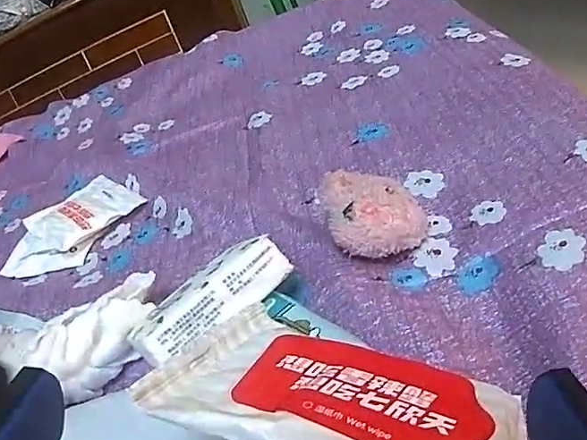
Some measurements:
<question>At which pixel can you see a pink fluffy toy, and how far away, in inches?</question>
<answer>x=370, y=211, 10 in</answer>
<question>Where in the image do you see a red label, and how far from the camera (in inches)?</question>
<answer>x=378, y=398, 6 in</answer>
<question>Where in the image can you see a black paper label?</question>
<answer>Not found</answer>
